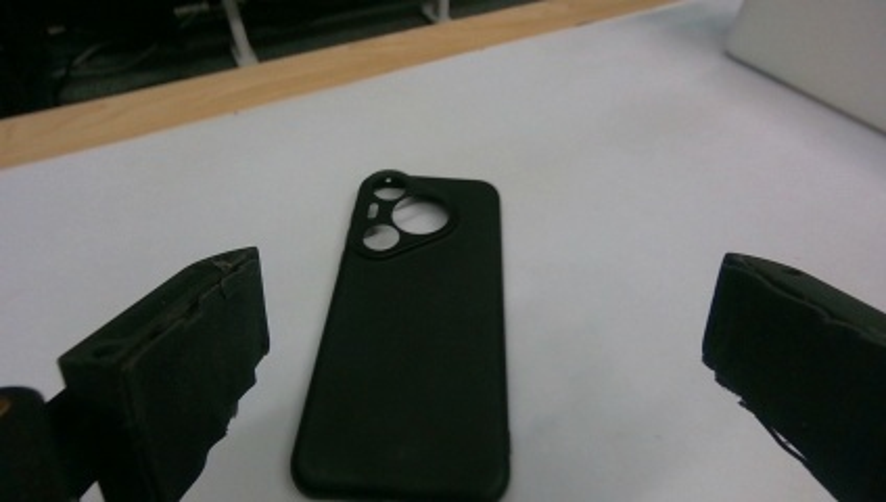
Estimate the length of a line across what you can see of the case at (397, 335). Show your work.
True span ≈ 7.6 cm
Endpoints: (322, 335), (504, 335)
Span in pixels = 504 - 322 = 182 px
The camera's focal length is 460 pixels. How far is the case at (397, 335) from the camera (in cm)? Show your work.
Distance from the camera = focal length × true span / span in pixels = 460 × 7.6 / 182 = 19.2 cm
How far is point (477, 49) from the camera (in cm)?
41.5
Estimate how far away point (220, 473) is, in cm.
16.1
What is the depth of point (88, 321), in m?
0.198
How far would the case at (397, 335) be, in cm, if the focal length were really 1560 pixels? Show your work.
Distance from the camera = focal length × true span / span in pixels = 1560 × 7.6 / 182 = 65.1 cm
